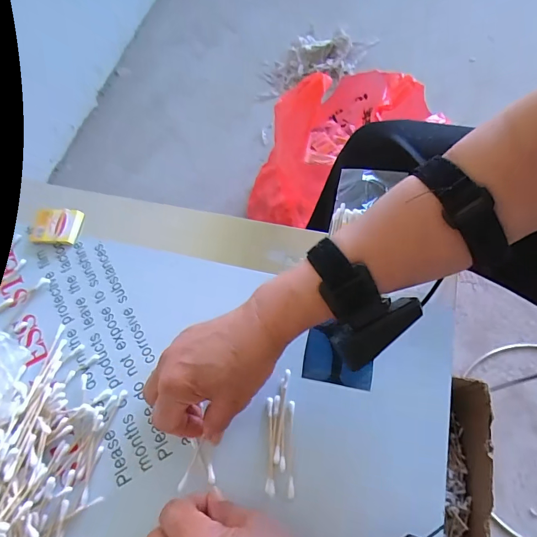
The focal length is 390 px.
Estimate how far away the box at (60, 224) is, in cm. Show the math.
Edge pixels: (31, 227), (81, 227)
Physical size ≈ 5.4 cm
Size in the image = 81 - 31 = 50 px
Depth = focal length × physical size / size in the image = 390 × 5.4 / 50 = 42.1 cm
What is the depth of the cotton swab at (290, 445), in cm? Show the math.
Edge pixels: (291, 401), (290, 500)
Physical size ≈ 8.0 cm
Size in the image = √((291 - 290)² + (500 - 401)²) = 99 px
Depth = focal length × physical size / size in the image = 390 × 8.0 / 99 = 31.5 cm
